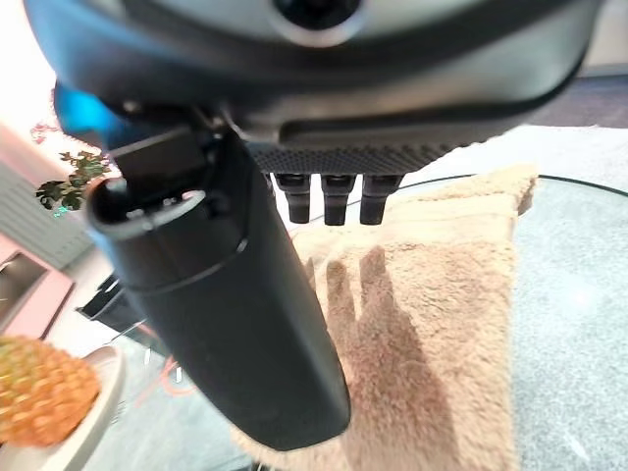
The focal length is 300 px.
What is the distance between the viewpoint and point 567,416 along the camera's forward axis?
0.132 meters

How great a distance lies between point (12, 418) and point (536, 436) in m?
0.415

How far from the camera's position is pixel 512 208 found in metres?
0.164

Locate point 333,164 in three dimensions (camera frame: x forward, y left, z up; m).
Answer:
(0.080, -0.006, 0.022)

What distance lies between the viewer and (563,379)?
142 millimetres

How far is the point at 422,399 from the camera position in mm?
108

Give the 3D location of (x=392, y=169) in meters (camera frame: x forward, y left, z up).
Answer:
(0.081, -0.022, 0.021)

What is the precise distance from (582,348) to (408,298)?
3.92 inches

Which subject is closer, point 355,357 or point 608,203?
point 355,357

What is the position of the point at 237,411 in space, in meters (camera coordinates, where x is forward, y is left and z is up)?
(0.080, 0.020, -0.045)

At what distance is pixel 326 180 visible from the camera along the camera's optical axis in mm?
107

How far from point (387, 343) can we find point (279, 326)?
6.9cm

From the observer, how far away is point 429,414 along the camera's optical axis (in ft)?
0.345

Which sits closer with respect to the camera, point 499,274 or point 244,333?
point 244,333

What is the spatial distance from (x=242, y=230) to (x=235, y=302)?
0.63 inches

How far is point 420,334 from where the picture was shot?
0.118 m

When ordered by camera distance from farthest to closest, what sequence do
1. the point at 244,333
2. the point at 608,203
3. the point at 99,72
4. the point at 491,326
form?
the point at 608,203 > the point at 491,326 > the point at 244,333 > the point at 99,72

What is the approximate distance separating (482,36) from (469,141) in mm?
22

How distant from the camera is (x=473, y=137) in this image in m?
0.060

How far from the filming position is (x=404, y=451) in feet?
0.339

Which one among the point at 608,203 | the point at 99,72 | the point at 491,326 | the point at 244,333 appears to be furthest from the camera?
the point at 608,203

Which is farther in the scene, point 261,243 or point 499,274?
point 499,274
